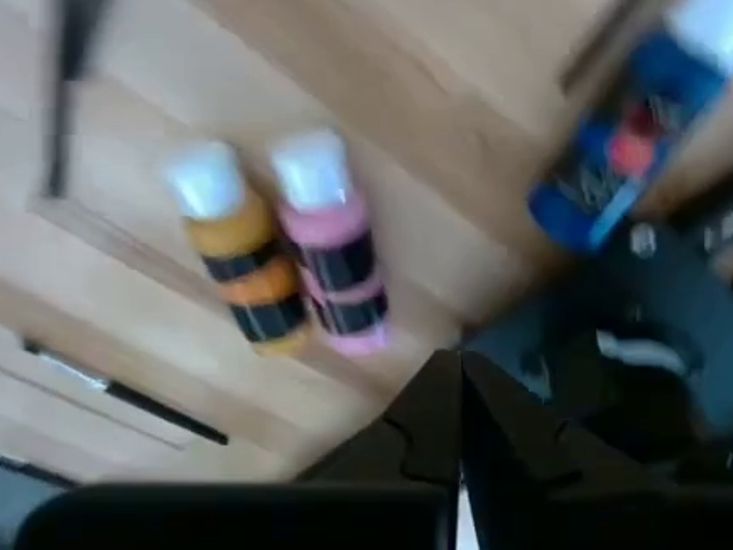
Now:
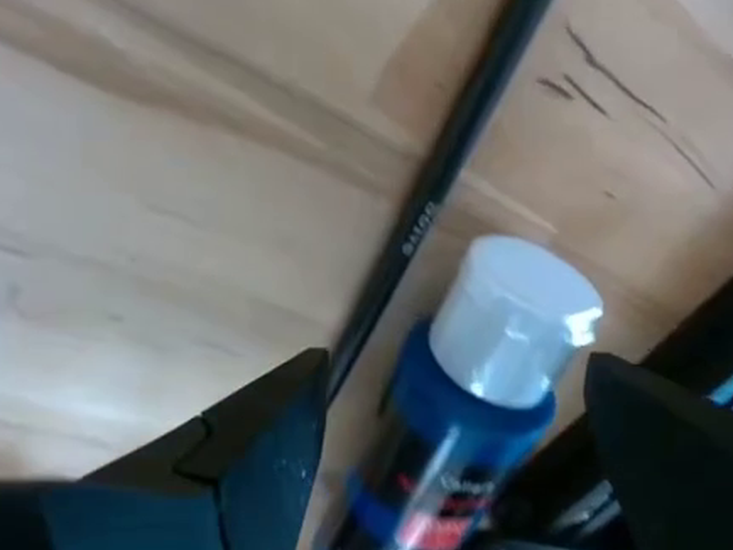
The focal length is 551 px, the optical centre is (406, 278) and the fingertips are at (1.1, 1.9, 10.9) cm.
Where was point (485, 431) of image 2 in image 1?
[682, 65]
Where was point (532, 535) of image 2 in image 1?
[676, 233]
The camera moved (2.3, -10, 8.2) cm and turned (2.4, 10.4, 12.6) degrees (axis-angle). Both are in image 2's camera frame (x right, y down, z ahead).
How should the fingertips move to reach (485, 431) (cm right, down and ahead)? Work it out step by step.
Match in image 1: (682, 65)
Lens distortion: small
Corrected for the turn = (682, 65) rotated by (-2.4, -10.4, -12.6) degrees = (518, 63)
Disparity in y = 63 − 431 = -368 px
Pixels from centre = 63 − 278 = -215 px
Depth = (focal length × move down − pixels from centre × move ahead) / disparity = (551 × (-10) − (-215) × 8.2) / (-368) = (-5510 − (-1763)) / (-368) = -3747 / (-368) = 10.2 cm
Right of the camera = (x − centre x) × depth / focal length = (485 − 406) × 10.2 / 551 = 1.5 cm
Down from the camera = (y − centre y) × depth / focal length = (431 − 278) × 10.2 / 551 = 2.8 cm
Offset = (right, down, depth) − fingertips = (1.5, 2.8, 10.2) − (1.1, 1.9, 10.9) = (0.4, 0.9, -0.7) cm
Between the fingers? yes
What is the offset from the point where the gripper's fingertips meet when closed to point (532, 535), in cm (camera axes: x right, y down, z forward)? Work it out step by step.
Match in image 1: (676, 233)
Lens distortion: small
Corrected for the turn = (676, 233) rotated by (-2.4, -10.4, -12.6) degrees = (548, 215)
Disparity in y = 215 − 535 = -320 px
Pixels from centre = 215 − 278 = -63 px
Depth = (focal length × move down − pixels from centre × move ahead) / disparity = (551 × (-10) − (-63) × 8.2) / (-320) = (-5510 − (-516.6)) / (-320) = -4993.4 / (-320) = 15.6 cm
Right of the camera = (x − centre x) × depth / focal length = (532 − 406) × 15.6 / 551 = 3.6 cm
Down from the camera = (y − centre y) × depth / focal length = (535 − 278) × 15.6 / 551 = 7.3 cm
Offset = (right, down, depth) − fingertips = (3.6, 7.3, 15.6) − (1.1, 1.9, 10.9) = (2.5, 5.4, 4.7) cm
Between the fingers? no
